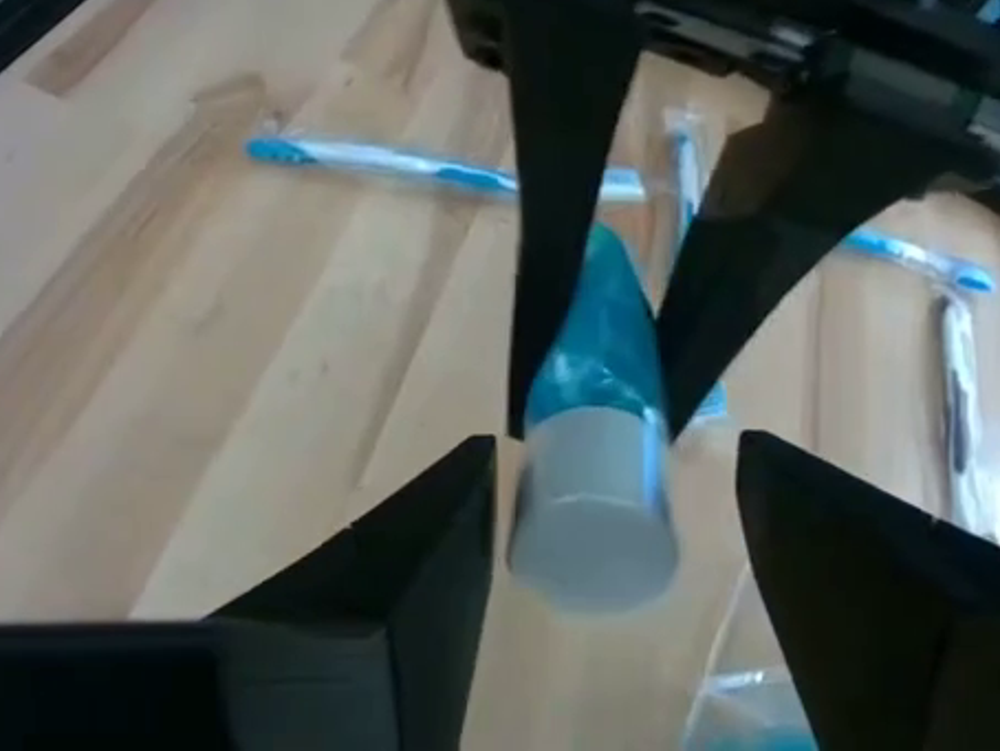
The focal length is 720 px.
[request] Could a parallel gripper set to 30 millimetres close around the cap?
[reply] Yep
